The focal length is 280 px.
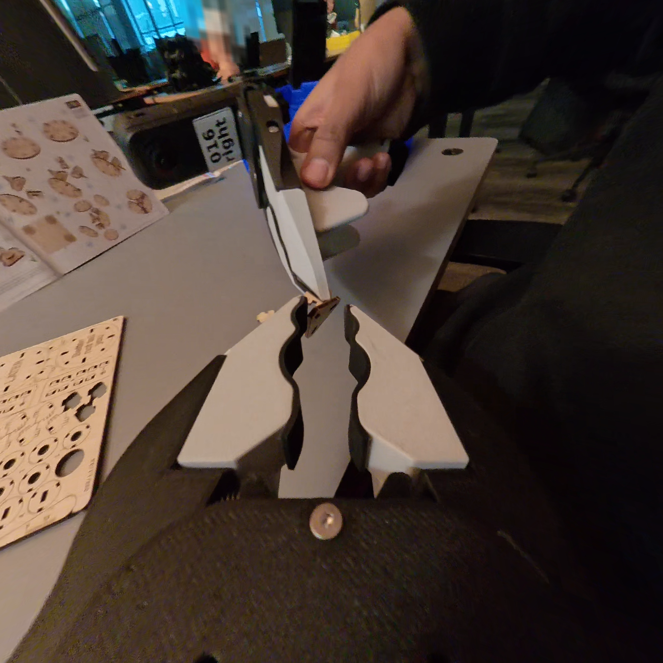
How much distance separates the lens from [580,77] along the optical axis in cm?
22.8

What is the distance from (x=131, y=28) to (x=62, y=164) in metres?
7.320

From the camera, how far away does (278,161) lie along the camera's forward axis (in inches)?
6.07

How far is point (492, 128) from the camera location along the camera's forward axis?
263.1 cm

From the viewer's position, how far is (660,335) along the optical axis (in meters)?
0.095

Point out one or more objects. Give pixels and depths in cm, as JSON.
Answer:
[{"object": "punched wooden sheet", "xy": [47, 423], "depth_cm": 20.6}, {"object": "printed booklet", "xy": [71, 179], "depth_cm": 37.1}]

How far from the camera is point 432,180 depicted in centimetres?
40.7

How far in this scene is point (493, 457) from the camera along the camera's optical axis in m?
0.065

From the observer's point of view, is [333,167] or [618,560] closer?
[618,560]

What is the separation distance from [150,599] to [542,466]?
0.134m

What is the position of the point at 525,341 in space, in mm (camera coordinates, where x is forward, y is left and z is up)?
(149, -104, -5)

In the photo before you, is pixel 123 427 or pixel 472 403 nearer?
pixel 472 403

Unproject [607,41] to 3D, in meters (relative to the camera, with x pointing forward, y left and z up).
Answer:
(0.198, -0.197, 0.207)

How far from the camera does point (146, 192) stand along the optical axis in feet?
1.439

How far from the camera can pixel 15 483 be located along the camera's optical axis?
17.7 cm

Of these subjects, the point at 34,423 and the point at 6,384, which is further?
the point at 6,384

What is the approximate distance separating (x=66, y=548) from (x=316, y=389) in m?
0.161

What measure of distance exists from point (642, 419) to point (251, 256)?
1.100ft
